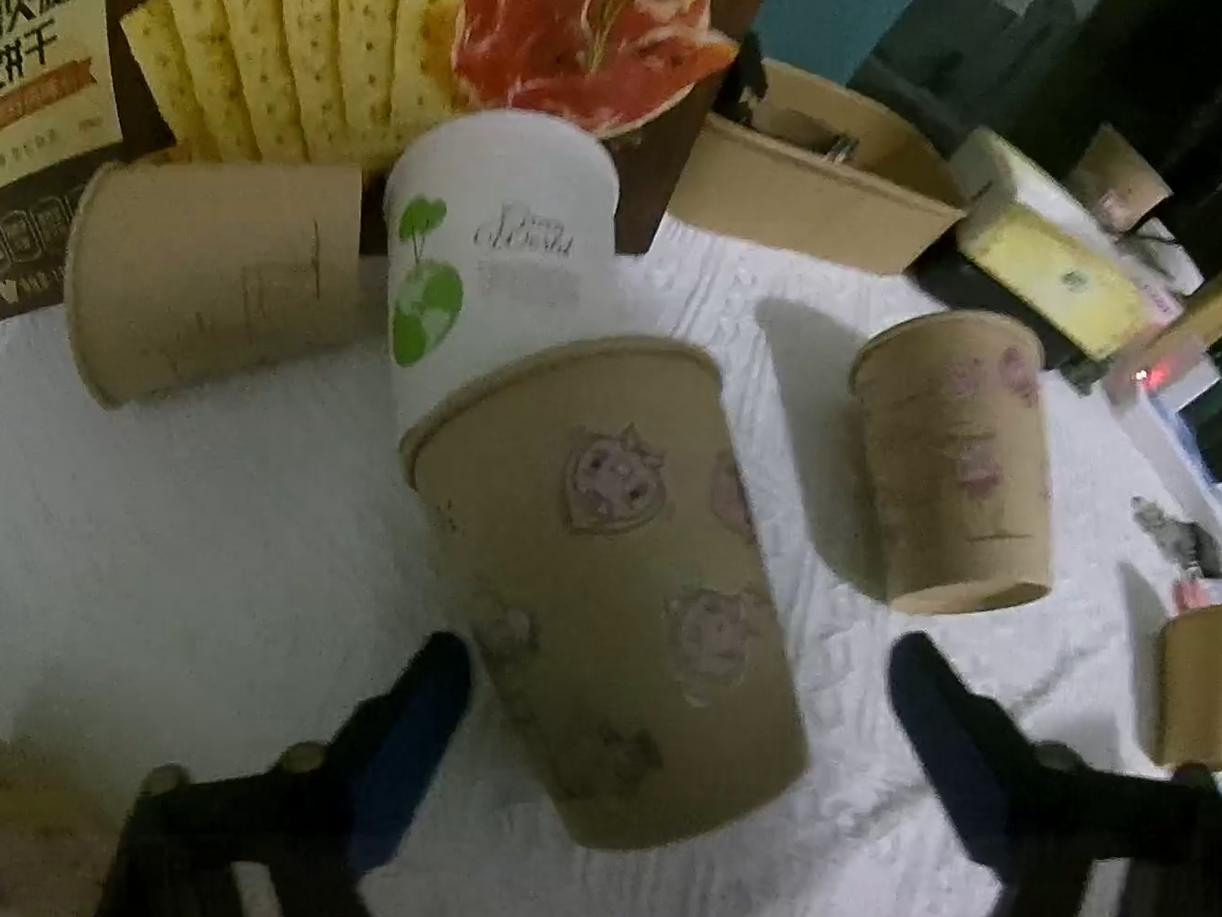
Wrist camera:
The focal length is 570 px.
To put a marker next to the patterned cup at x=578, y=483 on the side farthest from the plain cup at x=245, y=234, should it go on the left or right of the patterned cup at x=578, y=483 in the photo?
right
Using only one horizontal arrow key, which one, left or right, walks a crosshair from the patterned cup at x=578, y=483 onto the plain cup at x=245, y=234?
left
